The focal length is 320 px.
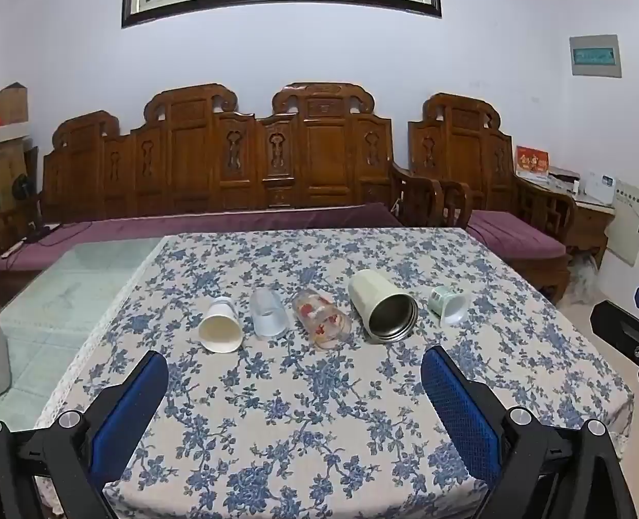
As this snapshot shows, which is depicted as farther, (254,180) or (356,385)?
(254,180)

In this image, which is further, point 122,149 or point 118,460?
point 122,149

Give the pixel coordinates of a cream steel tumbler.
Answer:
(382,307)

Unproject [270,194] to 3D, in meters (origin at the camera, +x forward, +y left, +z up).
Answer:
(1.554, 0.246, 0.326)

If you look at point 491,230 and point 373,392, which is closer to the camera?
point 373,392

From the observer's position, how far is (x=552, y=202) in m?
1.299

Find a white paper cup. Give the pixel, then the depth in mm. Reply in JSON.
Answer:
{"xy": [220, 326], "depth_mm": 457}

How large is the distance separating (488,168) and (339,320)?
5.238 feet

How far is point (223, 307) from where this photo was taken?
1.579ft

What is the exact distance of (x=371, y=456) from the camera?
31.4 centimetres

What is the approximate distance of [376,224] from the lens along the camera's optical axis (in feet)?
4.415

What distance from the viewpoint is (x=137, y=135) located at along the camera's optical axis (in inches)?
55.83

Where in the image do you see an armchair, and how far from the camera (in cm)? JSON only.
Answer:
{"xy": [501, 201], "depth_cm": 164.5}

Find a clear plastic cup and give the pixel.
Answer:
(269, 314)

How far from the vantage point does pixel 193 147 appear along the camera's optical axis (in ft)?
4.828

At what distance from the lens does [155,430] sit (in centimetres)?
32.0

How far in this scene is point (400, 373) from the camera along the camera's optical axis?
1.445 feet

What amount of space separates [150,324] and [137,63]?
1.598 m

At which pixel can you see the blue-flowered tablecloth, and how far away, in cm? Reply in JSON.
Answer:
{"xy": [296, 421], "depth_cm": 35.8}

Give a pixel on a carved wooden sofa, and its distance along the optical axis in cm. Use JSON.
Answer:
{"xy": [214, 170], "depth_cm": 150.8}

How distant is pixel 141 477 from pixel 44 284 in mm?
696

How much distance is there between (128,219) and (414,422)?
5.409ft

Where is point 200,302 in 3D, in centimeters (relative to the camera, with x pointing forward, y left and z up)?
(59.7, 23.9, -8.7)
